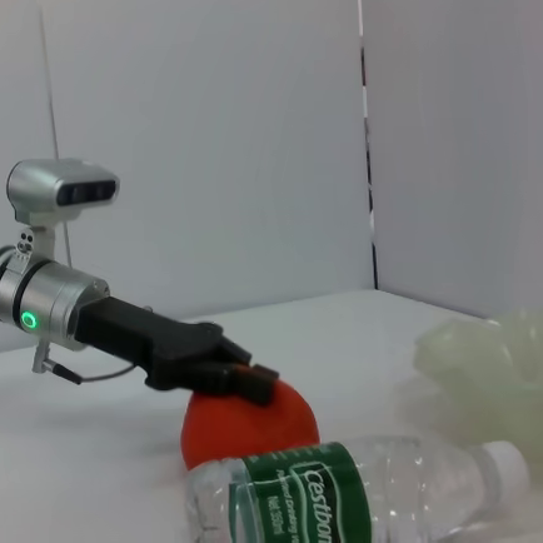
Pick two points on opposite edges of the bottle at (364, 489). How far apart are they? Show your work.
Real size ≈ 17.8 cm
Endpoints: (188, 489), (527, 489)
Size in pixels = 527 - 188 = 339 px
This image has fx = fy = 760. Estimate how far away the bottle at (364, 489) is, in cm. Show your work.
Depth = focal length · real size / size in pixels = 760 · 17.8 / 339 = 39.9 cm
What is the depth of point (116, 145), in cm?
89.2
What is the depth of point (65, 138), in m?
0.873
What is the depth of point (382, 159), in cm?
95.5
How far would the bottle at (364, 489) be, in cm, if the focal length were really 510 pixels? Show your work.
Depth = focal length · real size / size in pixels = 510 · 17.8 / 339 = 26.8 cm
